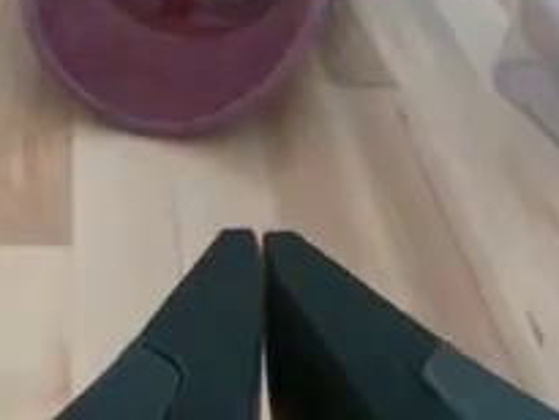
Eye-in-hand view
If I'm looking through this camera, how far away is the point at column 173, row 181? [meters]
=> From the viewpoint of this photo, the point at column 173, row 181 is 0.386 m away.
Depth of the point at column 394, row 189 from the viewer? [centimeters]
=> Seen from the camera, the point at column 394, row 189 lies at a depth of 41.3 cm.
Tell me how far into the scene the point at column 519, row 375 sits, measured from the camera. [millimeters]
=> From where the picture was taken, the point at column 519, row 375 is about 350 mm away.
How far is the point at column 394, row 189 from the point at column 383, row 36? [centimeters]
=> Straight-line distance, the point at column 394, row 189 to the point at column 383, row 36: 12.9 cm.
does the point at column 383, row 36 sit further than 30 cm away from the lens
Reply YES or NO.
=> YES
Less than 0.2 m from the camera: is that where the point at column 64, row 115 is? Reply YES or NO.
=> NO
